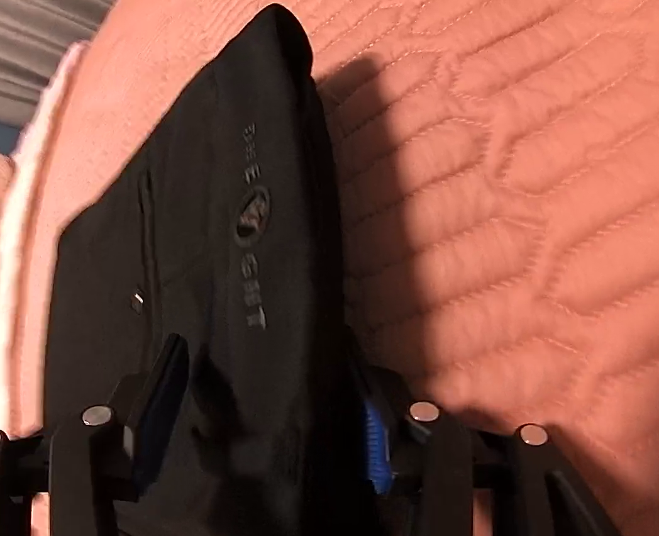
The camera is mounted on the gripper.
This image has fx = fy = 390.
[request] So how far away from us is the surface at 164,291 in this picture, in cm? Roughly is fine. Leave out the unit.
[reply] 18
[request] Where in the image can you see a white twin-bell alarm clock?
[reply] Not in view.
[request] Tell me the distance from the camera to the round logo. Use cm. Roughly is fine. Leave out the unit.
[reply] 12
[request] For this image, determine the depth of the surface at 319,396. Use cm. Roughly is fine. Leave out the unit.
[reply] 10
